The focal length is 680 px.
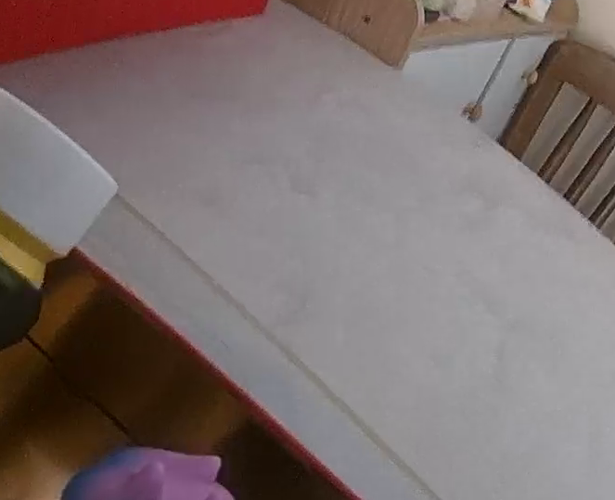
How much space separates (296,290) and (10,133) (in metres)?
0.18

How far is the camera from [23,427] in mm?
196

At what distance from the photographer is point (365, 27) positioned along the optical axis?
0.56 metres

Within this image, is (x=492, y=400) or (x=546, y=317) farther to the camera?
(x=546, y=317)

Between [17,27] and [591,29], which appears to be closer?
[17,27]

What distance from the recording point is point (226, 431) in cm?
17.3

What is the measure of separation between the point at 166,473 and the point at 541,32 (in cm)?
88.9

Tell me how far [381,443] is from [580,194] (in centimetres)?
89.4

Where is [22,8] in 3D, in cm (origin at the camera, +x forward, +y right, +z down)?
(34.4, -14.8, -13.9)

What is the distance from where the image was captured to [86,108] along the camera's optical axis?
35.1cm

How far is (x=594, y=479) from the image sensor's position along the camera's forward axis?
0.968ft

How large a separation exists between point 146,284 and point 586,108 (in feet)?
2.94

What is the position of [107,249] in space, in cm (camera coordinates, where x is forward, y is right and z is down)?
(27.7, -8.2, -0.1)

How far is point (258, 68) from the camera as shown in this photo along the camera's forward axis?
456mm

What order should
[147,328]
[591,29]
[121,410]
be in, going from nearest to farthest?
[147,328]
[121,410]
[591,29]

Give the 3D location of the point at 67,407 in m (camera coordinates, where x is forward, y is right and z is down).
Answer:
(0.207, -0.076, 0.050)

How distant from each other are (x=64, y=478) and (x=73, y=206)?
91mm

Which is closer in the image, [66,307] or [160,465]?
[160,465]

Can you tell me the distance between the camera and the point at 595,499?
0.28 m

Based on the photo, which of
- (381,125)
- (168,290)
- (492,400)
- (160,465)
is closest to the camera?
(160,465)

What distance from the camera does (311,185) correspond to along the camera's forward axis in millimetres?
369

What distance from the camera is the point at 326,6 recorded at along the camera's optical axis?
569mm

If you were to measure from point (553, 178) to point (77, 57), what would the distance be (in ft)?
2.76
